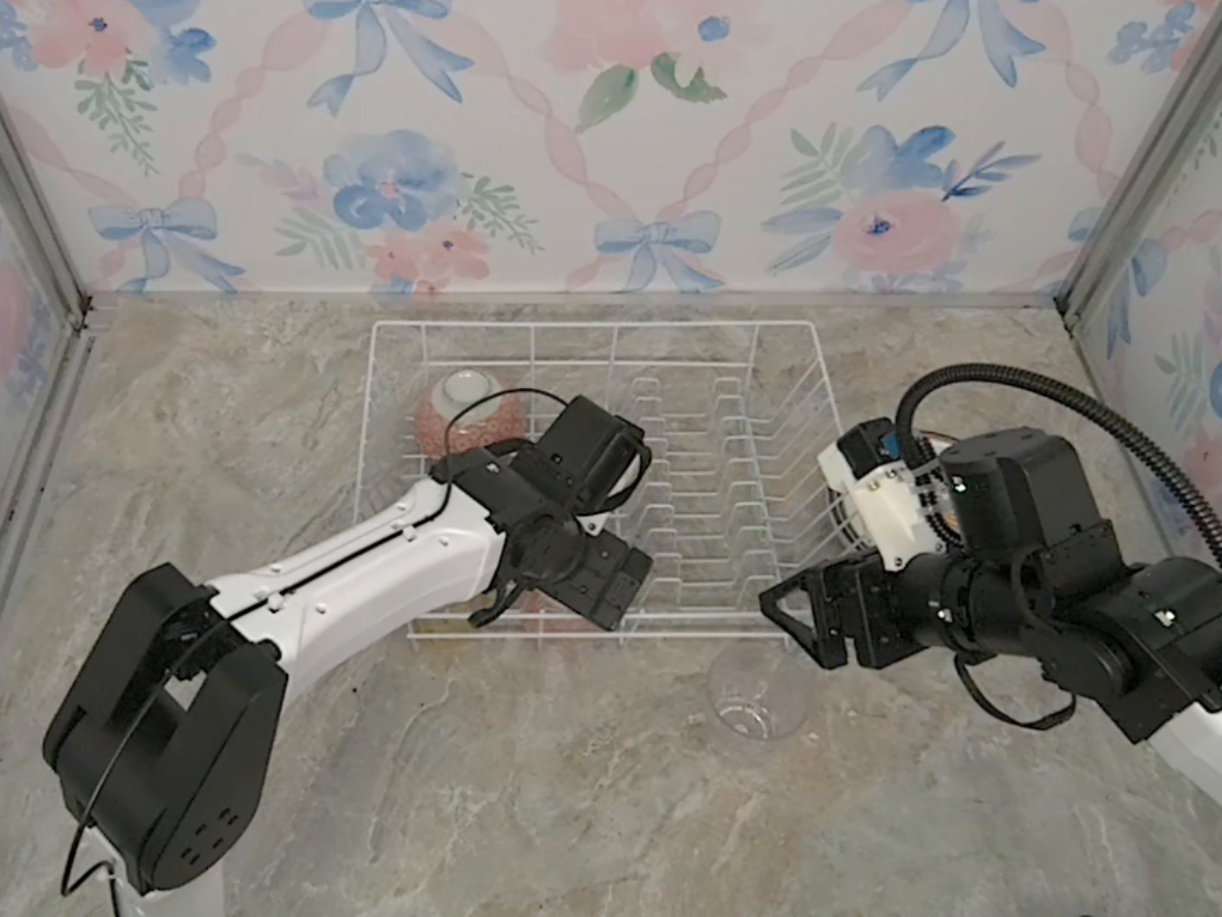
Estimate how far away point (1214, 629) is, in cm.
49.6
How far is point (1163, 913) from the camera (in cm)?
81.6
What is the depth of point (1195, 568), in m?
0.517
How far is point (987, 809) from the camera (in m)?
0.867
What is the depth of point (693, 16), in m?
1.002
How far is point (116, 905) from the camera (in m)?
0.559
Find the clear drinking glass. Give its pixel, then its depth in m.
(765, 694), 0.894 m
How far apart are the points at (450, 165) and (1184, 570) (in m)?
0.807
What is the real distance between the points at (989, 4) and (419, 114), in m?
0.556
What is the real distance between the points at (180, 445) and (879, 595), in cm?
73.7
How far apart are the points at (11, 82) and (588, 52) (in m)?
0.567
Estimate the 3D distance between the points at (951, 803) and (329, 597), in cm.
61.6
